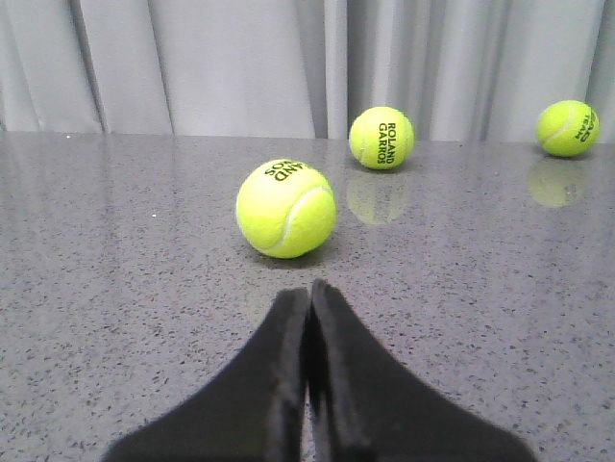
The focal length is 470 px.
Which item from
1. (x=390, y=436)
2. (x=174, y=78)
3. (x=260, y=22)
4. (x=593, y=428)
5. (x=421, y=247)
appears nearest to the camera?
(x=390, y=436)

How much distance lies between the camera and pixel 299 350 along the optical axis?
0.09 m

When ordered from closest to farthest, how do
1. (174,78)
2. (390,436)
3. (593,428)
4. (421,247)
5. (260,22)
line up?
1. (390,436)
2. (593,428)
3. (421,247)
4. (260,22)
5. (174,78)

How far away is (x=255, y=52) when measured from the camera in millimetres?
621

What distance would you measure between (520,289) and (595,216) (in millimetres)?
163

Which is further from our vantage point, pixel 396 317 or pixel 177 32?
pixel 177 32

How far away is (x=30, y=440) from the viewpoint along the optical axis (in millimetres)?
193

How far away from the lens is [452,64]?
61.5 cm

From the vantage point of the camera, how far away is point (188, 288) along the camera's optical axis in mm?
299

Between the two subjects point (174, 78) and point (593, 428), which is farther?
point (174, 78)

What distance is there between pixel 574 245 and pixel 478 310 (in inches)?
5.12

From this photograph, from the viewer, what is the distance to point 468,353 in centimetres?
24.1

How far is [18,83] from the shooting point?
0.67 metres

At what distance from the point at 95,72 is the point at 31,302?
0.45 m

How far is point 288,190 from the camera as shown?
0.30m

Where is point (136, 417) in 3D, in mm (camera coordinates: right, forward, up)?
(-74, 204, -89)

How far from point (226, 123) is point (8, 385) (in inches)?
19.16

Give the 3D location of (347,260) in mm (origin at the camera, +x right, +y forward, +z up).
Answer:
(28, 332, -36)

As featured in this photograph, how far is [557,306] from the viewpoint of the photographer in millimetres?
280

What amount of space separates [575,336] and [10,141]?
68.8 centimetres

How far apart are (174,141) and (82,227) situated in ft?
0.92

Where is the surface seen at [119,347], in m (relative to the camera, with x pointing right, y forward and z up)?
(-0.098, 0.246, -0.072)

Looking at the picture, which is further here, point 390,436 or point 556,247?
point 556,247
